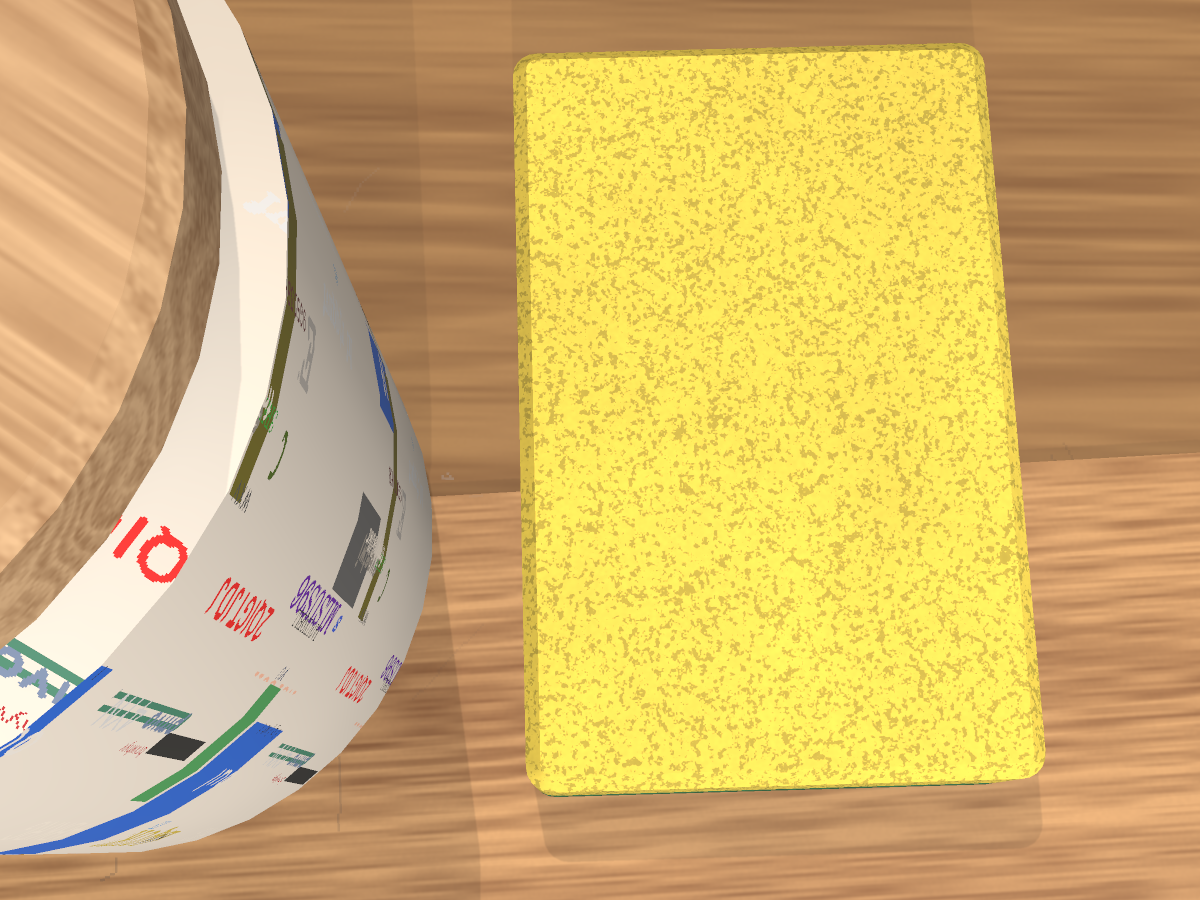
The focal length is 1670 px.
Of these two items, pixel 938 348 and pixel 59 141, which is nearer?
pixel 59 141

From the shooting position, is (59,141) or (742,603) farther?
(742,603)

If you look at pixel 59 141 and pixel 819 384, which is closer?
pixel 59 141

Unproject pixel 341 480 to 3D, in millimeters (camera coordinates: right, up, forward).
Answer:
(-25, -3, 162)

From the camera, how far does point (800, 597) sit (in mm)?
223

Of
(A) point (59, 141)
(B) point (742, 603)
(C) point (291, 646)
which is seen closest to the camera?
(A) point (59, 141)

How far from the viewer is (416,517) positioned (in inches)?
8.76

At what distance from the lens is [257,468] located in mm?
130

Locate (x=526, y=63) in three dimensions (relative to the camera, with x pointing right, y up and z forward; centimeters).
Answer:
(-1.1, 5.6, 24.2)

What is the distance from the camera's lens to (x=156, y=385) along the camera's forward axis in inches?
4.43

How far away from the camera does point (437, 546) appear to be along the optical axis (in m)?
0.25

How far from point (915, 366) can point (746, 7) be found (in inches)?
2.97

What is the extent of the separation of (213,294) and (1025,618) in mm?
136

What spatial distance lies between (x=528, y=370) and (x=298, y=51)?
0.250ft

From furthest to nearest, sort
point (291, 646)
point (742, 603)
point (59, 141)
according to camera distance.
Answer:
point (742, 603) > point (291, 646) > point (59, 141)

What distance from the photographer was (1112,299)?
0.26 m

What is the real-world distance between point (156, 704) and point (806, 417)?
0.11 meters

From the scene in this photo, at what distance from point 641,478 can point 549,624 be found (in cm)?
2.4

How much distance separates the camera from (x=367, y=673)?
0.712 ft

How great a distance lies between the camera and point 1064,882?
0.24m

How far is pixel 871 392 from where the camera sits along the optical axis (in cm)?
23.0

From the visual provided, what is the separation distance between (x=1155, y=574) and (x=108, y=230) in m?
0.18

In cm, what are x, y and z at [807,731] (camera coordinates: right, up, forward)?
(2.7, -3.7, 21.9)
